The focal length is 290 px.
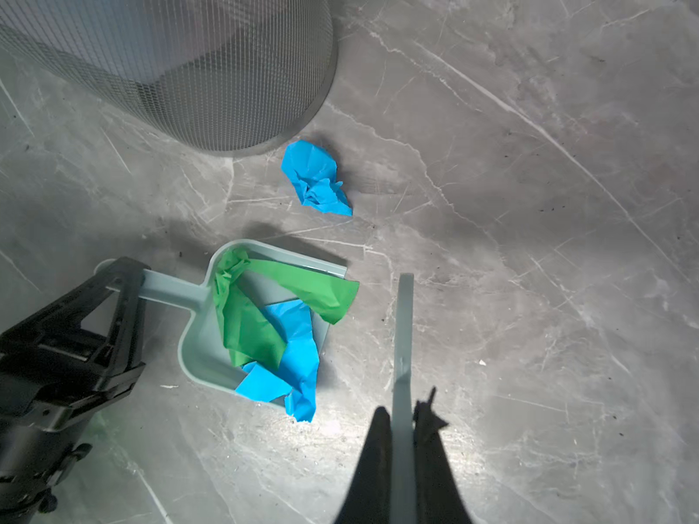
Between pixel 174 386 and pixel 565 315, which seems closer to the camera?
pixel 565 315

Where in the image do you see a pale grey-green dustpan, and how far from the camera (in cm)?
(196, 358), 28.4 cm

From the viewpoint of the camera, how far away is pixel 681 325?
0.723ft

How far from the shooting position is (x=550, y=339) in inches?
9.62

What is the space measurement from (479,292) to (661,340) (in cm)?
16.3

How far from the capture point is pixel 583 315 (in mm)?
240

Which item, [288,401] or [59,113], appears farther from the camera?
[59,113]

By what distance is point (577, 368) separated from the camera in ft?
0.779

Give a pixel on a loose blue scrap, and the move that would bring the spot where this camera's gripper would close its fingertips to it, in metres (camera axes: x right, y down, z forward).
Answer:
(317, 179), offset (-0.042, -0.123, 0.196)

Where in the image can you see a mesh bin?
(184, 68)

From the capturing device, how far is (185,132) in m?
0.295

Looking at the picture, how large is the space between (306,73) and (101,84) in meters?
0.146

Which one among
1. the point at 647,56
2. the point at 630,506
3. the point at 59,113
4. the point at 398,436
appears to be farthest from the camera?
the point at 59,113

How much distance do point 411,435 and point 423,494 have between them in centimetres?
1.8

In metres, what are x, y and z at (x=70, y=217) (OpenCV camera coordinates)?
(-0.290, -0.045, 0.361)

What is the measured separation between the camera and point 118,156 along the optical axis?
356mm

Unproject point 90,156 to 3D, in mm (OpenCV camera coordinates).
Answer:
(-274, -108, 363)

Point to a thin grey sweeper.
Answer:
[404,317]

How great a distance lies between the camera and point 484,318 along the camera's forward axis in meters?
0.258

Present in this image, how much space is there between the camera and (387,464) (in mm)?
70

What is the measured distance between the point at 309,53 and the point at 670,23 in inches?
14.15
